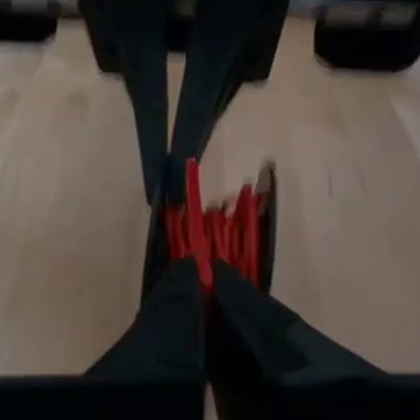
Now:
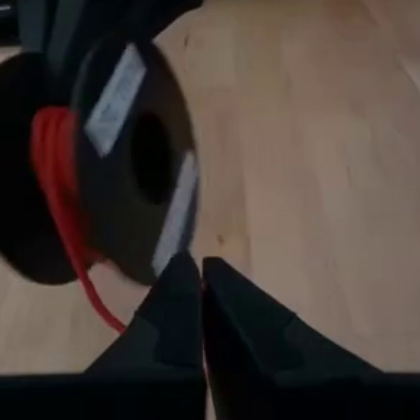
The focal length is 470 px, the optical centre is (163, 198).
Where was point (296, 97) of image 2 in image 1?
[280, 102]
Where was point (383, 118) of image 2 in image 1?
[363, 140]
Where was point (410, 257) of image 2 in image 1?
[386, 281]
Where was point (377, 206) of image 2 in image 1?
[355, 224]
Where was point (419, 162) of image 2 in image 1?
[396, 189]
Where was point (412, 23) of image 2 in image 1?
hidden
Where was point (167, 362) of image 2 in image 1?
on the gripper
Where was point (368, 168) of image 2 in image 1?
[348, 185]
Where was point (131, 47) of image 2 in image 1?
moved
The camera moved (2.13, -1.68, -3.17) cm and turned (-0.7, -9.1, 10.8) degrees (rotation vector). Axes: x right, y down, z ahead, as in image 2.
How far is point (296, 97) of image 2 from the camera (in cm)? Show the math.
In image 1: (280, 102)
Lens distortion: small
With the camera's turn undone = (280, 102) rotated by (0.7, 9.1, -10.8) degrees = (341, 62)
Shift in x = 341 - 296 = 45 px
Pixels from centre = 341 - 163 = 178 px
Depth = (focal length × move right - pixels from centre × move ahead) / shift = (470 × 2.13 - 178 × (-3.17)) / 45 = (1001.1 - (-564.26)) / 45 = 1565.36 / 45 = 34.8 cm
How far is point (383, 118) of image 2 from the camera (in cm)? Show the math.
In image 1: (363, 140)
Lens distortion: small
With the camera's turn undone = (363, 140) rotated by (0.7, 9.1, -10.8) degrees = (442, 82)
Shift in x = 442 - 383 = 59 px
Pixels from centre = 442 - 163 = 279 px
Depth = (focal length × move right - pixels from centre × move ahead) / shift = (470 × 2.13 - 279 × (-3.17)) / 59 = (1001.1 - (-884.43)) / 59 = 1885.53 / 59 = 32.0 cm
